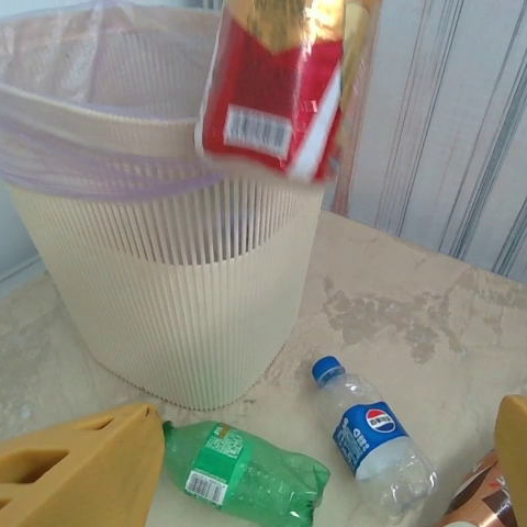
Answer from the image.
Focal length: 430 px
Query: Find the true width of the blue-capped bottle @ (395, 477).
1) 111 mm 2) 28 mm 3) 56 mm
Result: 3)
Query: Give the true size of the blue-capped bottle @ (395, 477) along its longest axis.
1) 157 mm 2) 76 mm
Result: 1)
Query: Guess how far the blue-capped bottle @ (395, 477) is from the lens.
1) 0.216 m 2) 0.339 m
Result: 2)
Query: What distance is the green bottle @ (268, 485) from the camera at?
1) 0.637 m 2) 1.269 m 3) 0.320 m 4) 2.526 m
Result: 3)
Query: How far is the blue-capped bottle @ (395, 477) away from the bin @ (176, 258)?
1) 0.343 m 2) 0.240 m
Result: 2)
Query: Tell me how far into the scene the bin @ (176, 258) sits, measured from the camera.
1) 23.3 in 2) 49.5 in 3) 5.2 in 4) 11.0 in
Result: 4)
